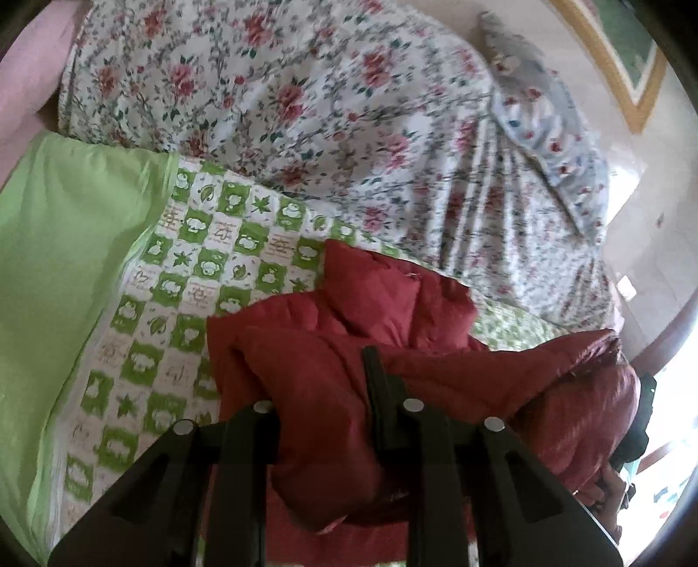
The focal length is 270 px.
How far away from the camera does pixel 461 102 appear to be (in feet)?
0.842

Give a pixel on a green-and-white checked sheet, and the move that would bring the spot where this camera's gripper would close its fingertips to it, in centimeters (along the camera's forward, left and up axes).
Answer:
(175, 262), offset (16.3, 20.2, 6.3)

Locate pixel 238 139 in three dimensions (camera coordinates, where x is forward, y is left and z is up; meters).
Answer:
(0.292, 0.125, 0.186)

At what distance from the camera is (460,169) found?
326 millimetres

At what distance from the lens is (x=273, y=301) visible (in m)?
0.295

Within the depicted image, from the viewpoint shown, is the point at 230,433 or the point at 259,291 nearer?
the point at 230,433

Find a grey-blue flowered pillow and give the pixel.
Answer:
(545, 131)

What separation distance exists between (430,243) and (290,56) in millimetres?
344

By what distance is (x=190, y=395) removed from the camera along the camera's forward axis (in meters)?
0.220

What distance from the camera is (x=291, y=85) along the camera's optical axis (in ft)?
0.792

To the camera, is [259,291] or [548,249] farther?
[548,249]

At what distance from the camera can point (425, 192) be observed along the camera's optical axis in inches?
13.79

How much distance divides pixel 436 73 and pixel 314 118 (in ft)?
0.538

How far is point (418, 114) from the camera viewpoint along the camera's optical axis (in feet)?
0.882

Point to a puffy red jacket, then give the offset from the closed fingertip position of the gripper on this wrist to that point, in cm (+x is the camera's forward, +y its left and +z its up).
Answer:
(340, 305), offset (19.6, -0.6, 0.9)

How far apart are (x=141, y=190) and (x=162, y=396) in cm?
26.5

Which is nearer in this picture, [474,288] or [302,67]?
[302,67]

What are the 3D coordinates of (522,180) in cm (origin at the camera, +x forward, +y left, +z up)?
(36.8, -33.2, 18.5)

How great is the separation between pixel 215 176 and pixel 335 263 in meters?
0.199

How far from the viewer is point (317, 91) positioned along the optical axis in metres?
0.249

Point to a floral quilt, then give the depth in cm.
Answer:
(284, 109), 26.2 cm
